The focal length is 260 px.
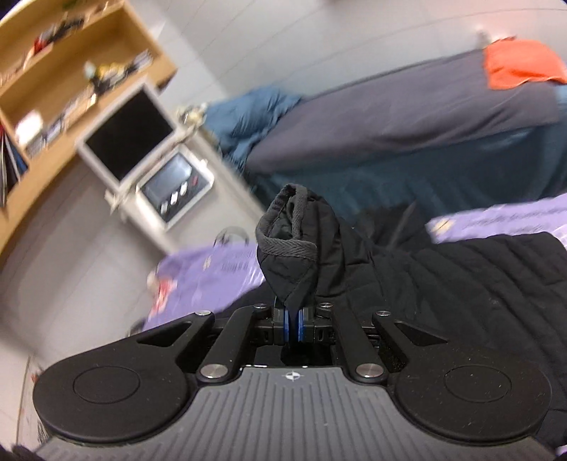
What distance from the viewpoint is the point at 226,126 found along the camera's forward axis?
1.25m

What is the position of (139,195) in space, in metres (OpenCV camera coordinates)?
(-0.502, -0.116, 0.772)

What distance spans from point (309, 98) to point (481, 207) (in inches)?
50.14

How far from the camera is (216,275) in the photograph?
2.047 feet

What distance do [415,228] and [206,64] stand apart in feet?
7.14

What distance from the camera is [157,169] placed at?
0.80m

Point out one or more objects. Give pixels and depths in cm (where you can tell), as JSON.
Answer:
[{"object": "lilac sheet", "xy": [212, 268], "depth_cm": 65.3}, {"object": "wooden shelf", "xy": [71, 71]}, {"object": "orange cloth", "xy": [521, 64]}, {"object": "jacket", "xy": [477, 283], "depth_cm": 23.8}]

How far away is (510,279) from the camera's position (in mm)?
218

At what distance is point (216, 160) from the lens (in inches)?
31.57

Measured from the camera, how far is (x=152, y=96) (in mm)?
760

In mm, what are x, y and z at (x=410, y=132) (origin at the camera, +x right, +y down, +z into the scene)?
(340, -279, 667)

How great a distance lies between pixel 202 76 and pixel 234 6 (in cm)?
72.5

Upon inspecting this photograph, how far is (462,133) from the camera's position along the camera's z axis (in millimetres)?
549

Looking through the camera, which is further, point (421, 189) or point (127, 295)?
point (127, 295)

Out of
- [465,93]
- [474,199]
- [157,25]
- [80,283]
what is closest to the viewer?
[465,93]

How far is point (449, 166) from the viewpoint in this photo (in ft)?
2.14

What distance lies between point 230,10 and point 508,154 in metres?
1.79

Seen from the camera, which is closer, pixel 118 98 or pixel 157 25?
pixel 118 98
